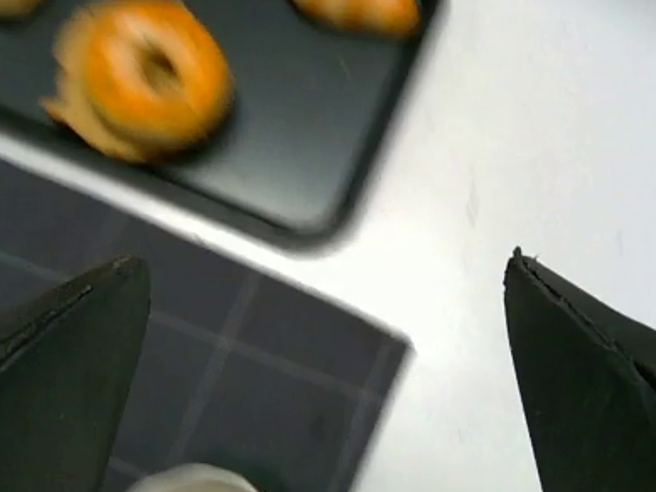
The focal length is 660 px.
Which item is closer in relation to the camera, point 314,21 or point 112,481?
point 112,481

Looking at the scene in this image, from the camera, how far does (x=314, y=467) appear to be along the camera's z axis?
0.411 meters

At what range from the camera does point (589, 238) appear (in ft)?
1.479

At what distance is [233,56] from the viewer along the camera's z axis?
1.526 feet

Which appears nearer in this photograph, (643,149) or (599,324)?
(599,324)

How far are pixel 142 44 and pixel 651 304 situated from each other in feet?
1.233

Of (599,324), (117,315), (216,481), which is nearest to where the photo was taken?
(599,324)

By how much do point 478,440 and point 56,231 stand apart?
30.1cm

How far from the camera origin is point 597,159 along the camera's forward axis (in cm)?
46.3

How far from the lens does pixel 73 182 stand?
442mm

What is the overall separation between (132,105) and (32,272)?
0.128 m

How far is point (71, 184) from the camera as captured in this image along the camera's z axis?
0.441 m

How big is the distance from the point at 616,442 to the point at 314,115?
0.392m

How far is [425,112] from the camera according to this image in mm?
464

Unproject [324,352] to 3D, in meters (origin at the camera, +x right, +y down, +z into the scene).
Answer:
(-0.002, 0.067, 0.424)

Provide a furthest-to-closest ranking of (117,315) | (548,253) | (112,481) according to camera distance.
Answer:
(548,253) > (112,481) > (117,315)

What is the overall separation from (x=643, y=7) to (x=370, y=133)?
0.243m

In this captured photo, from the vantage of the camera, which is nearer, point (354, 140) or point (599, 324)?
point (599, 324)

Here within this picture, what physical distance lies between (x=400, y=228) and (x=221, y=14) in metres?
0.202

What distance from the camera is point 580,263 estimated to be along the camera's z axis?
0.447 metres

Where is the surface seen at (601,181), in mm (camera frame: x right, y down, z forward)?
(195, -46, 460)

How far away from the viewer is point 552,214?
45.3 centimetres

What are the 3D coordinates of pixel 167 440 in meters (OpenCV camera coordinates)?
(-0.097, 0.117, 0.412)
